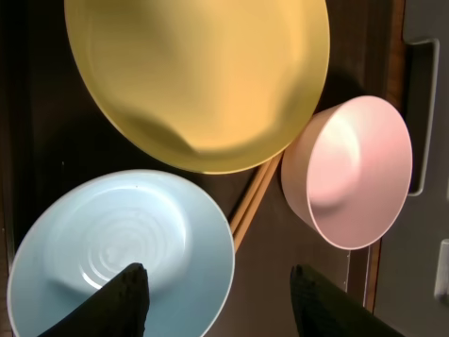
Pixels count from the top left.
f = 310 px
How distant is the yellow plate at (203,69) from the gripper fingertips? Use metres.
approx. 0.157 m
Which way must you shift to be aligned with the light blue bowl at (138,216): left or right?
left
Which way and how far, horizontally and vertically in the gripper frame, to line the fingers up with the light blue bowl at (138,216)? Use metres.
left by 0.052 m / down by 0.045 m
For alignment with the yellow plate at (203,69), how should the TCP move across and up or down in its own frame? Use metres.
left by 0.010 m / up by 0.041 m
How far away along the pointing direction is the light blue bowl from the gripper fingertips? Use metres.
approx. 0.099 m
